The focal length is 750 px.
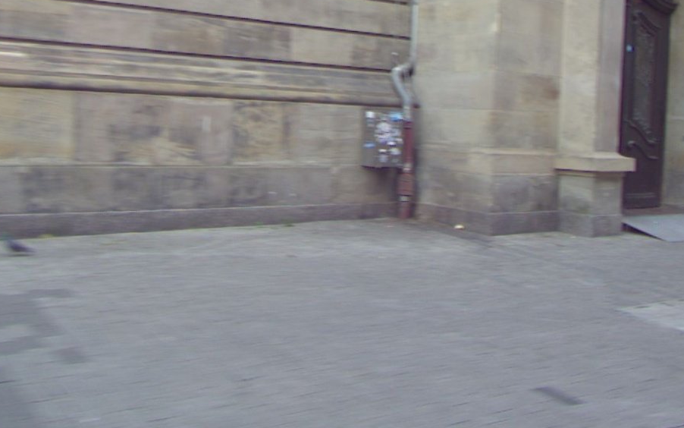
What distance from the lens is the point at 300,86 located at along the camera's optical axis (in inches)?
370

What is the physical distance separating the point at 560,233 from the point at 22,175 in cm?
667

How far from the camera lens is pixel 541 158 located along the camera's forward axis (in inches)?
400

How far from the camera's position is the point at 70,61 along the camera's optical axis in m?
7.48

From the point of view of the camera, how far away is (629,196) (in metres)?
12.3

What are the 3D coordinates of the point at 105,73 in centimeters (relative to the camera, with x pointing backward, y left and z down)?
(-771, 256, -145)

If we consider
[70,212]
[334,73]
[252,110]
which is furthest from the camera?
[334,73]

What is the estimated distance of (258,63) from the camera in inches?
359

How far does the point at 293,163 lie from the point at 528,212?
10.2 feet

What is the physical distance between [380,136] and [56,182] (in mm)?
4250

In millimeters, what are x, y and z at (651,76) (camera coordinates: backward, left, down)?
(-12359, -4736, -2096)

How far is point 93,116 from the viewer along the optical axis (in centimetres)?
757

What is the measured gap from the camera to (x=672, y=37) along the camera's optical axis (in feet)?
40.4

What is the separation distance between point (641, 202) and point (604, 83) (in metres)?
3.04

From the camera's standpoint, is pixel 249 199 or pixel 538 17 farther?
pixel 538 17

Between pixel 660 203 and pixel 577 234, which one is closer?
pixel 577 234

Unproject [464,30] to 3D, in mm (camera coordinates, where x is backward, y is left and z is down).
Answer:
(-9713, -1534, -2259)

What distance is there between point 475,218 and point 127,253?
4.49 m

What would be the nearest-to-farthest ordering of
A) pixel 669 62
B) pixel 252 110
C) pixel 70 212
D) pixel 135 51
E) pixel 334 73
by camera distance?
pixel 70 212 < pixel 135 51 < pixel 252 110 < pixel 334 73 < pixel 669 62

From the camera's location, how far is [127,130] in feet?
25.7

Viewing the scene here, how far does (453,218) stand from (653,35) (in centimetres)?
500

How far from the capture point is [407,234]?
914 centimetres

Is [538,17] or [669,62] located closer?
[538,17]
